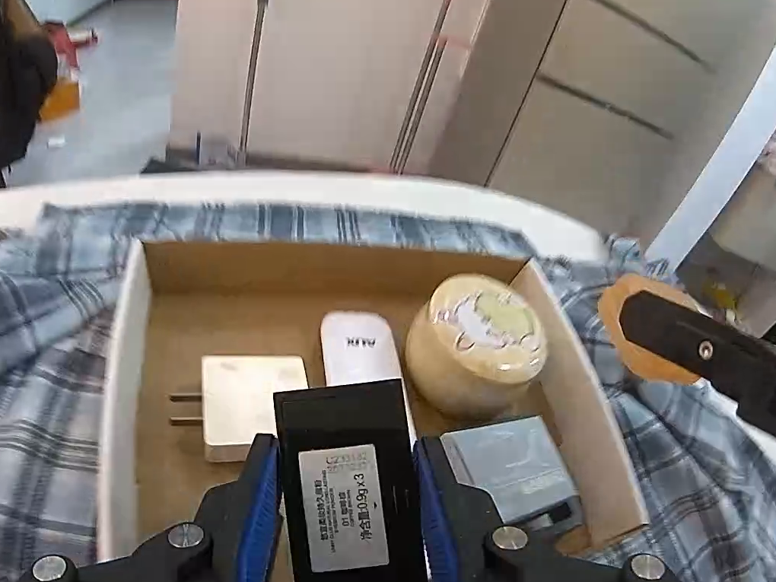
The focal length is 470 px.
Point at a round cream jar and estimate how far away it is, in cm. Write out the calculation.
Location: (478, 347)
Edges: (416, 314), (530, 382)
Apparent span = sqrt((530 - 416)**2 + (382 - 314)**2) = 133 px
Actual span ~ 6.8 cm
Depth = focal length * actual span / apparent span = 470 * 6.8 / 133 = 24.0 cm
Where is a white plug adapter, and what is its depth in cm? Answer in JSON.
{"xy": [251, 396], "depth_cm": 20.4}
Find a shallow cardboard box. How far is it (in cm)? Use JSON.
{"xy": [124, 362], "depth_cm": 18.7}
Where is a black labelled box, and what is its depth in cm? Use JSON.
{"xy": [348, 499], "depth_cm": 11.0}
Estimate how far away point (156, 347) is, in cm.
22.9
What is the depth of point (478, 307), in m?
0.235
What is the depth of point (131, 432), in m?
0.188
